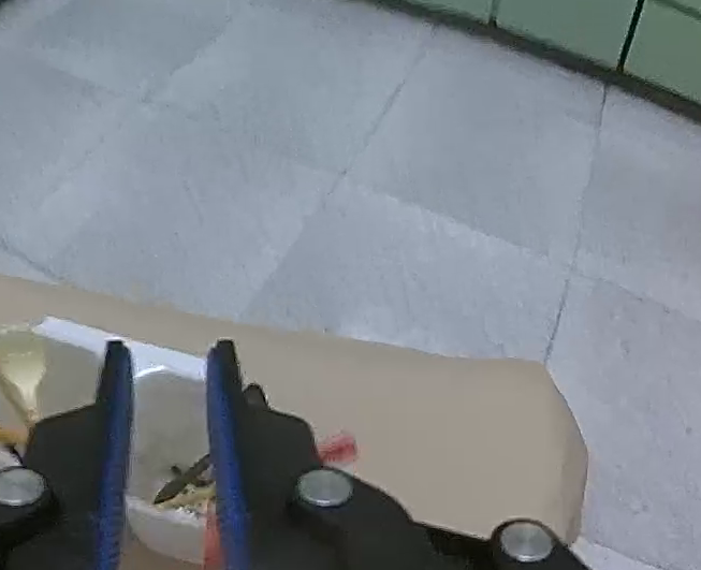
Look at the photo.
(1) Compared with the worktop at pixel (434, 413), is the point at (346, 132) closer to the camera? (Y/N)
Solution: N.
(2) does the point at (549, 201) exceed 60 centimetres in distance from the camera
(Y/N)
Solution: Y.
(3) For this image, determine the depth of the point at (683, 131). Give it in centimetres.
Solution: 156.8
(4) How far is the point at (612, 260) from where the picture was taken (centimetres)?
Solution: 126.6
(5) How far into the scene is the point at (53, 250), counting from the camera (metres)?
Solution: 1.115
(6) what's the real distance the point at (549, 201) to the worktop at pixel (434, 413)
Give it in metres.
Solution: 0.991
